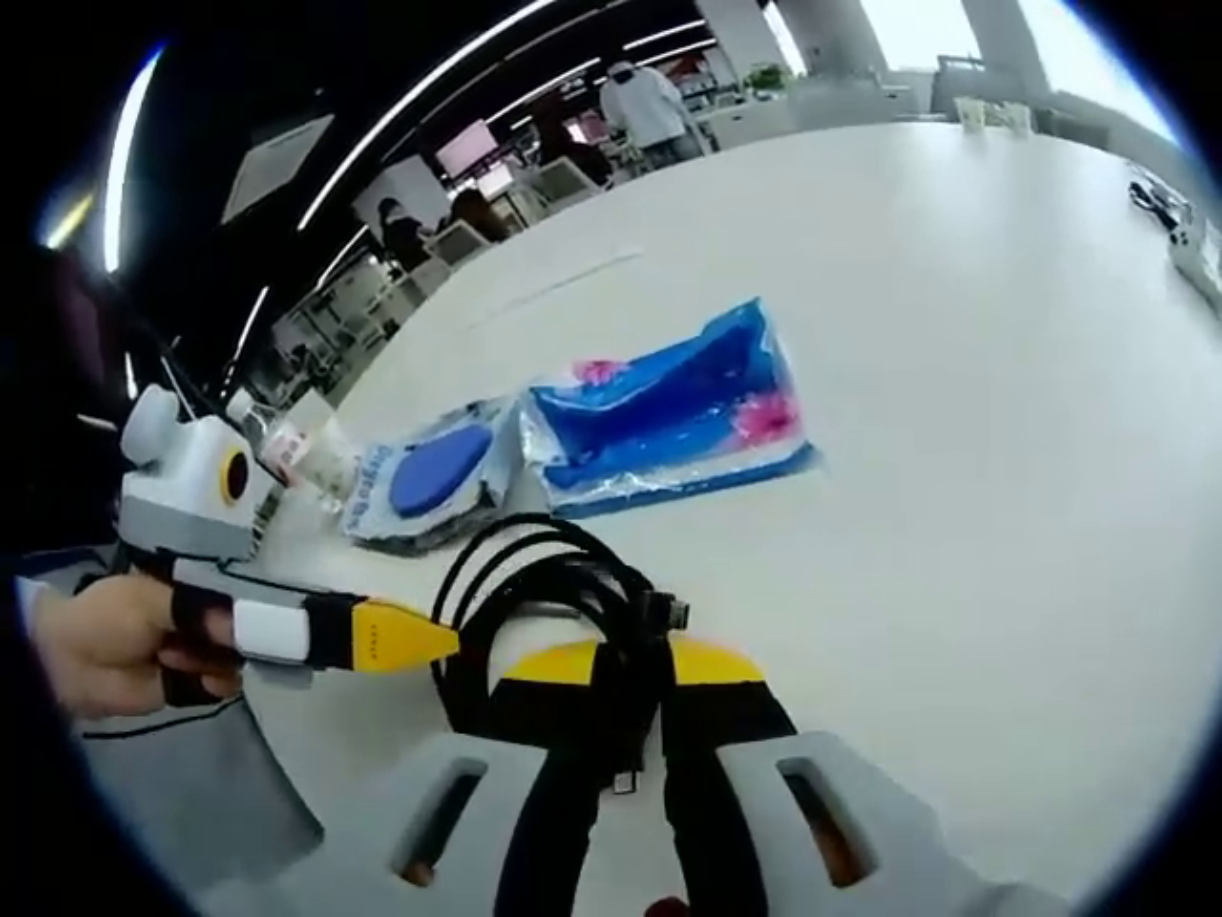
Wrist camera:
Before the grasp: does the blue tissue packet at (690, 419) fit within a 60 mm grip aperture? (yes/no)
No.

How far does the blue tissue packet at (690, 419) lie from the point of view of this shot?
192 mm.

